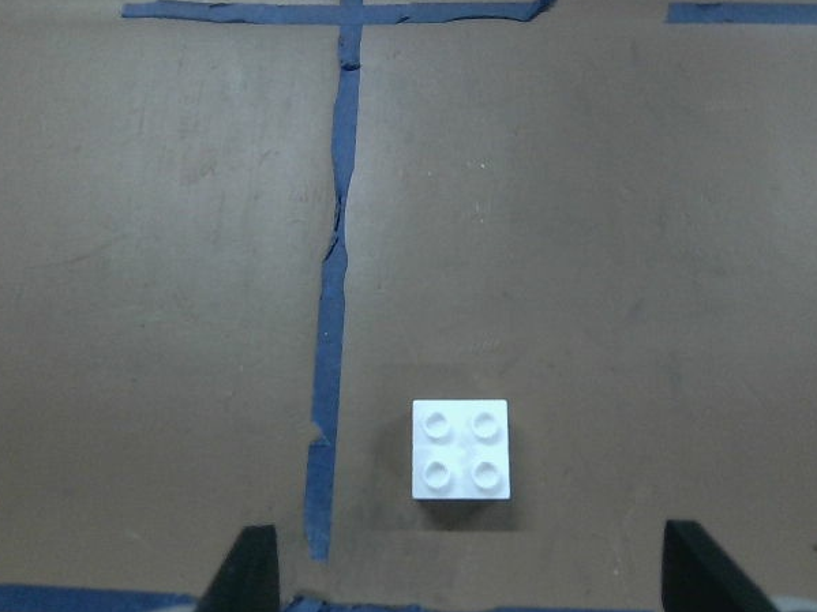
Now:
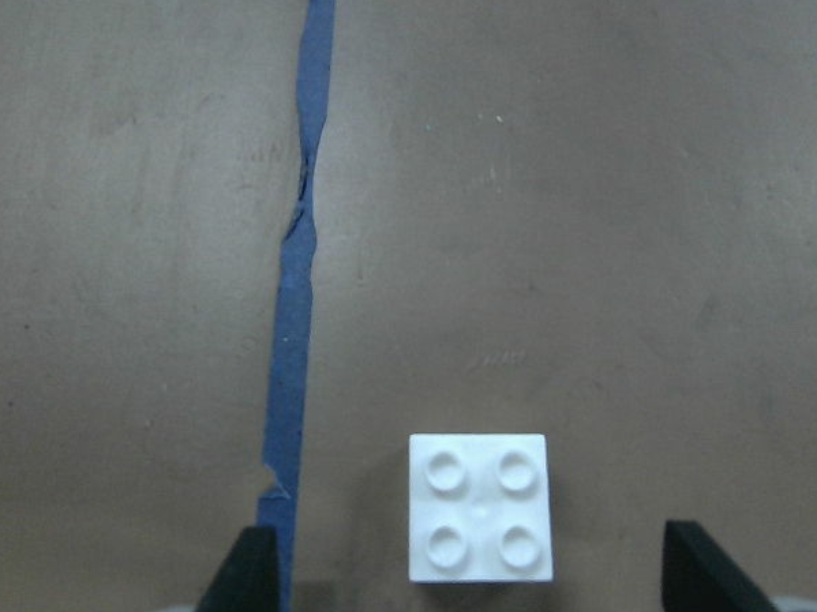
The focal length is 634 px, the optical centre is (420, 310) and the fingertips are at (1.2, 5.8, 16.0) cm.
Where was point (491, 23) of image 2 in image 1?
[478, 91]
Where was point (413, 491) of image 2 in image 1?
[415, 439]
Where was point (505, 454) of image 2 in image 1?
[478, 413]
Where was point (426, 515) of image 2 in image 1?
[423, 454]
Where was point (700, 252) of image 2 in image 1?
[631, 266]
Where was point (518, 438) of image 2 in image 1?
[489, 402]
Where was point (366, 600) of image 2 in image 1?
[384, 515]
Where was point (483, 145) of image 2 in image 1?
[470, 186]
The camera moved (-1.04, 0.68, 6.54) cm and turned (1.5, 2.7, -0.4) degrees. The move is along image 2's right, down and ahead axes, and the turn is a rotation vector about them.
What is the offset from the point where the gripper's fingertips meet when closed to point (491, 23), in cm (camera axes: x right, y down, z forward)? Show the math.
In image 1: (478, 91)
Lens distortion: small
With the camera's turn undone = (478, 91) rotated by (-1.5, -2.7, 0.4) degrees = (449, 110)
Parallax in y = 110 − 23 = 87 px
Pixels from centre = 110 − 310 = -200 px
Depth = (focal length × move down − pixels from centre × move ahead) / parallax = (634 × 0.68 − (-200) × 6.54) / 87 = (431.12 − (-1308)) / 87 = 1739.12 / 87 = 20.0 cm
Right of the camera = (x − centre x) × depth / focal length = (491 − 420) × 20.0 / 634 = 2.2 cm
Down from the camera = (y − centre y) × depth / focal length = (23 − 310) × 20.0 / 634 = -9.1 cm
Offset = (right, down, depth) − fingertips = (2.2, -9.1, 20.0) − (1.2, 5.8, 16.0) = (1.0, -14.9, 4.0) cm
If I closed now, would that point be between the fingertips? no
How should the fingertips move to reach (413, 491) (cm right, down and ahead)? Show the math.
In image 1: (415, 439)
Lens distortion: small
With the camera's turn undone = (415, 439) rotated by (-1.5, -2.7, 0.4) degrees = (384, 456)
Parallax in y = 456 − 491 = -35 px
Pixels from centre = 456 − 310 = 146 px
Depth = (focal length × move down − pixels from centre × move ahead) / parallax = (634 × 0.68 − 146 × 6.54) / (-35) = (431.12 − 954.84) / (-35) = -523.72 / (-35) = 15.0 cm
Right of the camera = (x − centre x) × depth / focal length = (413 − 420) × 15.0 / 634 = -0.2 cm
Down from the camera = (y − centre y) × depth / focal length = (491 − 310) × 15.0 / 634 = 4.3 cm
Offset = (right, down, depth) − fingertips = (-0.2, 4.3, 15.0) − (1.2, 5.8, 16.0) = (-1.4, -1.5, -1.0) cm
If I closed now, would that point be between the fingertips? maybe
